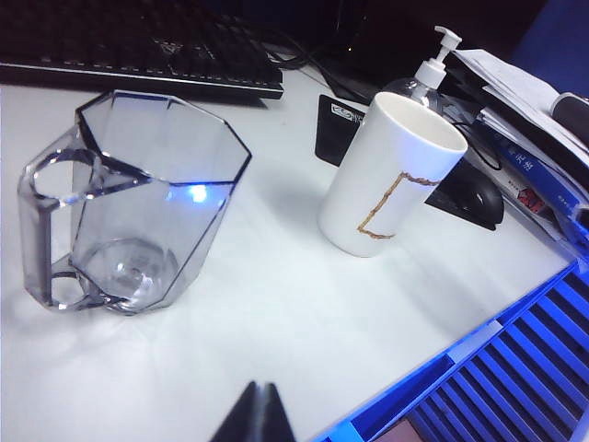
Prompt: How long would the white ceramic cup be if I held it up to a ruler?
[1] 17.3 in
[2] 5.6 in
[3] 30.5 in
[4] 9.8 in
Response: 2

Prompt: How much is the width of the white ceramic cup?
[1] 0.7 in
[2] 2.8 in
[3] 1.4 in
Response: 2

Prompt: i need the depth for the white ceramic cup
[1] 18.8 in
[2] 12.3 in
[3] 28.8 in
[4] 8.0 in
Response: 2

